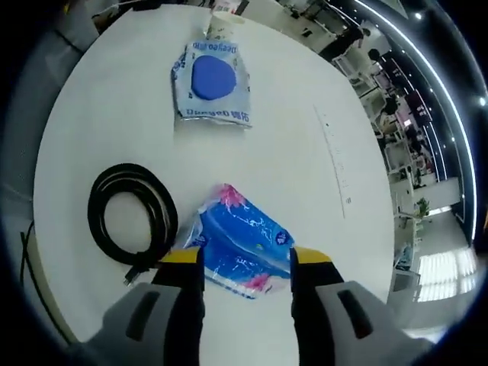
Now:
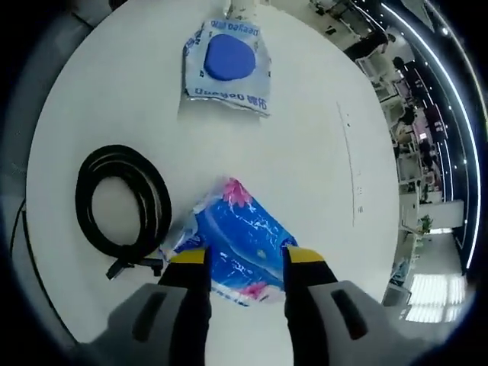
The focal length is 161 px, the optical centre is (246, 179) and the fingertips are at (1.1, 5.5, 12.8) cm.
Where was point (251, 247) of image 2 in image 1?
[250, 241]
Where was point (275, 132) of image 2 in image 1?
[259, 140]
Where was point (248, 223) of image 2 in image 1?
[244, 221]
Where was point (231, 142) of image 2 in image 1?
[222, 154]
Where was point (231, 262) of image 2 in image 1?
[234, 257]
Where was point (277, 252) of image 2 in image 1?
[273, 245]
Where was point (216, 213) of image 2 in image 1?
[216, 215]
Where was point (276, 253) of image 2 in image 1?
[273, 246]
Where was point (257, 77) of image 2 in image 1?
[238, 93]
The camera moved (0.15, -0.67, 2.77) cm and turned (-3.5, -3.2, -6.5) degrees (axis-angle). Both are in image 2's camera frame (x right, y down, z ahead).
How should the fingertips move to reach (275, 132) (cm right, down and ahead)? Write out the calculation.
Same point in image 1: (259, 140)
Lens distortion: small
Without the rotation = (259, 140) rotated by (3.5, 3.2, 6.5) degrees = (273, 131)
Disparity in x = 273 - 275 = -2 px, too small to triangulate
Estimated depth ≈ 20.6 cm
Right of the camera ≈ 3.8 cm
Down from the camera ≈ -6.3 cm
Offset = (right, down, depth) - fingertips = (3.8, -6.3, 20.6) - (1.1, 5.5, 12.8) = (2.7, -11.8, 7.8) cm
Would closing now pinch that exact spot? no
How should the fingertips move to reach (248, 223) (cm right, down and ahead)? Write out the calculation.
Same point in image 1: (244, 221)
Lens distortion: small
Without the rotation = (244, 221) rotated by (3.5, 3.2, 6.5) degrees = (249, 211)
Disparity in y = 211 - 223 = -12 px
Pixels from centre = 211 - 179 = 32 px
Depth = (focal length · move down - pixels from centre · move ahead) / disparity = (161 · (-0.67) - 32 · 2.77) / (-12) = (-107.87 - 88.64) / (-12) = -196.51 / (-12) = 16.4 cm
Right of the camera ≈ 0.1 cm
Down from the camera ≈ 4.6 cm
Offset = (right, down, depth) - fingertips = (0.1, 4.6, 16.4) - (1.1, 5.5, 12.8) = (-1.0, -0.9, 3.6) cm
Would closing now pinch that exact spot? no
